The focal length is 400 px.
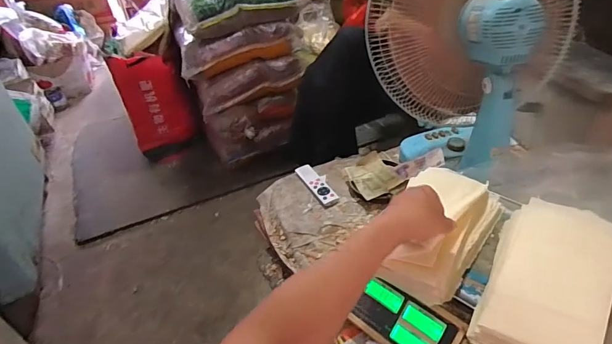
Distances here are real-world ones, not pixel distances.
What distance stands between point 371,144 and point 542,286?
1373 mm

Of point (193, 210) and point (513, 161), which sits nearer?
point (513, 161)

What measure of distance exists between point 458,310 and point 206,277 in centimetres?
97.3

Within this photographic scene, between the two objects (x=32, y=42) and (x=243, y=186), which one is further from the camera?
(x=32, y=42)

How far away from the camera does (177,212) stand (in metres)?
1.667

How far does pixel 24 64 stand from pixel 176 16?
1199mm

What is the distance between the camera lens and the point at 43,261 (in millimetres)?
1364

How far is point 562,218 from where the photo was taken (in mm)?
540

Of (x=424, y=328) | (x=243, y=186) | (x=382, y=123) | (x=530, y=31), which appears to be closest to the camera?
(x=424, y=328)

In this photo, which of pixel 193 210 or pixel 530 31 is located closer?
pixel 530 31

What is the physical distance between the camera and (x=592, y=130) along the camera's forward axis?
0.790 meters

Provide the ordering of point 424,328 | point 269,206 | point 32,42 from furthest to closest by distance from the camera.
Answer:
point 32,42 → point 269,206 → point 424,328

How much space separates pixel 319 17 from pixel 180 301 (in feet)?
4.561

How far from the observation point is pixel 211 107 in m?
1.557

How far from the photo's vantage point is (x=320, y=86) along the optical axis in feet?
4.095

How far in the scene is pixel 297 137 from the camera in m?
1.383

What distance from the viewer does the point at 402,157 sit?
0.970 meters

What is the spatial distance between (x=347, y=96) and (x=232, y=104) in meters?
0.551

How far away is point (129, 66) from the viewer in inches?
63.90

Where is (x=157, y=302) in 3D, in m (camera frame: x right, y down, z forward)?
(-0.475, 0.418, 1.276)

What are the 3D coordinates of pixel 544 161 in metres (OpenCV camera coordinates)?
(0.488, -0.021, 0.805)

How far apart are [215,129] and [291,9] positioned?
1.799 feet

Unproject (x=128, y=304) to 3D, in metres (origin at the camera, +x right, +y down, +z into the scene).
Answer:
(-0.565, 0.425, 1.274)
